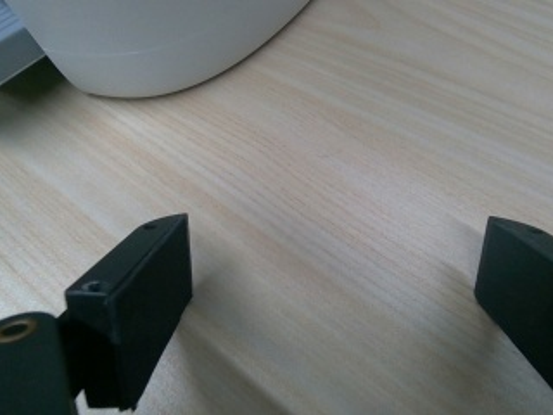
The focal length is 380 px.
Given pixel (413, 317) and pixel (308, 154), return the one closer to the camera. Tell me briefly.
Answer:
Pixel (413, 317) is in front.
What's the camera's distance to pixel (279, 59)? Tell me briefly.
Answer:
Maybe 5.8 in.
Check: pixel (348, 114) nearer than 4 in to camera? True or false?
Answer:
False
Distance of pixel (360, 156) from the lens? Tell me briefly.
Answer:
Around 4.8 in.
